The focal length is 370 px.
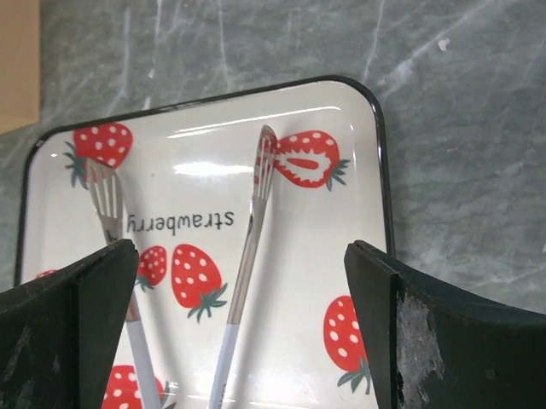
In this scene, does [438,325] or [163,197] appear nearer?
[438,325]

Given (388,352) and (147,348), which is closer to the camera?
(388,352)

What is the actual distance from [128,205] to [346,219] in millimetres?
200

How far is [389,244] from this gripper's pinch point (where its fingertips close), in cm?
14.0

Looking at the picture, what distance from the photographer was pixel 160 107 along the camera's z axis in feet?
1.126

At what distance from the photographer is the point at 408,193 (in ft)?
0.884

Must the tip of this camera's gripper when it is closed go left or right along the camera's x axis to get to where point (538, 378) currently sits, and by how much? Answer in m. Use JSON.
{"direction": "right", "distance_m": 0.051}

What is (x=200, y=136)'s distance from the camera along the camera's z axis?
328 millimetres

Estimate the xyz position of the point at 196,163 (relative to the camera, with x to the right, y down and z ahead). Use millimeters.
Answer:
(-68, -37, 325)

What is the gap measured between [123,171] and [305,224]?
186 mm

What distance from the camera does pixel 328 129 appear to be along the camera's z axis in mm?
292

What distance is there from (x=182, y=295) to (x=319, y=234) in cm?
12.7

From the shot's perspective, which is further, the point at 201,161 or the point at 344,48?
the point at 201,161

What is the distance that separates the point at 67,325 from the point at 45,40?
44.5 cm

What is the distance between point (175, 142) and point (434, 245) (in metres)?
0.231

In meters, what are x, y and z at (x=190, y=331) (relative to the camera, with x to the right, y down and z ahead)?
(-0.069, 0.105, 0.304)

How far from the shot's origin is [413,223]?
0.872 feet

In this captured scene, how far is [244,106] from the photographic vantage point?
12.52 inches

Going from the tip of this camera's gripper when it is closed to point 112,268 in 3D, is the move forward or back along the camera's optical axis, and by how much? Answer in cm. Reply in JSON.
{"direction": "back", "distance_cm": 2.5}

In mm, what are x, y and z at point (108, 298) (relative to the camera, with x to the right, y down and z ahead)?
(-55, 31, 121)

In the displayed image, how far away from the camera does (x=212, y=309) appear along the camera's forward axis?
302 mm

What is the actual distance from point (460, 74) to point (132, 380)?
0.357m

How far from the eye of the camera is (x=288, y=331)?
28.0 cm

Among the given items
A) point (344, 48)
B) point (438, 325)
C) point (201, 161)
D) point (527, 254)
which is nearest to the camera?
point (438, 325)

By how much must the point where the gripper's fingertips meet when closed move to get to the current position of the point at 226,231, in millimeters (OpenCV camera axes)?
(-25, 4, 158)

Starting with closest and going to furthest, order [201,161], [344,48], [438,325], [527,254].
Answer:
1. [438,325]
2. [527,254]
3. [344,48]
4. [201,161]

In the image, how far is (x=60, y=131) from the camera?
14.60 inches
